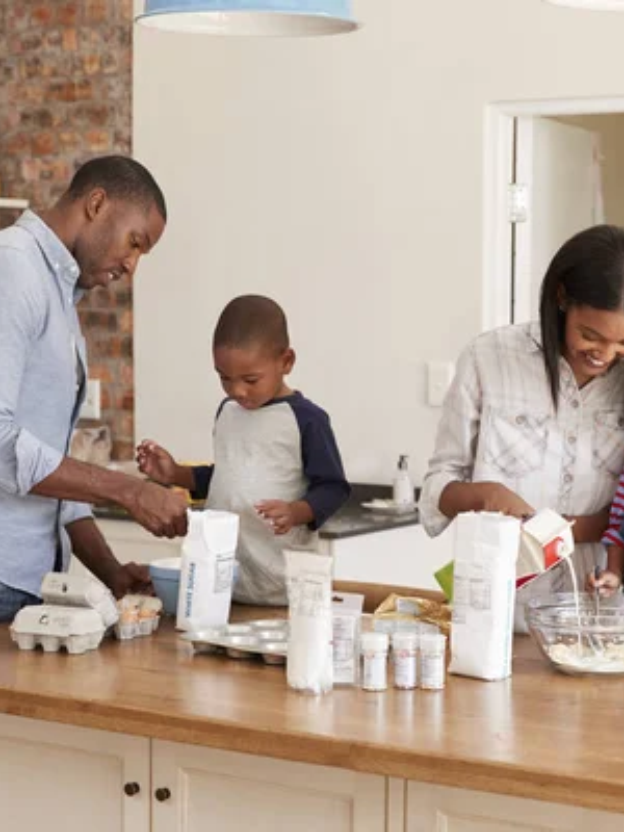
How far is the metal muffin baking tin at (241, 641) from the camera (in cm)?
280.1
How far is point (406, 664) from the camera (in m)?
2.576
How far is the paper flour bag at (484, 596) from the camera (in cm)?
260.7
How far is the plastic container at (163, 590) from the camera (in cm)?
309.4
